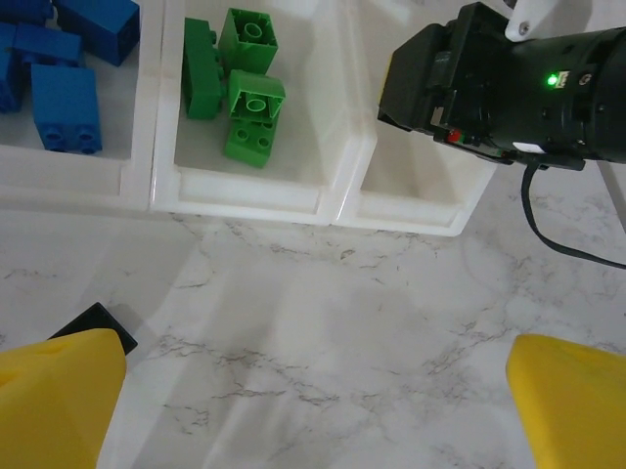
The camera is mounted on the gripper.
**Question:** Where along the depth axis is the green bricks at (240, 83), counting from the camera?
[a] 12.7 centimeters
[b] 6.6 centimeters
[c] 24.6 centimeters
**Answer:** [c]

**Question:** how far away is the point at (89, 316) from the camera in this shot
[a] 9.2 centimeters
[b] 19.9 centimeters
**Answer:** [b]

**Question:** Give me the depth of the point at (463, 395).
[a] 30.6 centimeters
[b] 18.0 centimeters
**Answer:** [a]

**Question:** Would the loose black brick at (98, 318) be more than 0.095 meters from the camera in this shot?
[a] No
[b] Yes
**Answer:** [b]

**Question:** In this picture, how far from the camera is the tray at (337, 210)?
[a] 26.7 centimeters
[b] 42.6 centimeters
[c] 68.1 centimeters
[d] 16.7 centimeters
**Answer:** [a]

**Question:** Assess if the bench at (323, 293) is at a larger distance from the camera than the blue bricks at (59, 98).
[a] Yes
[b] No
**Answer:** [a]

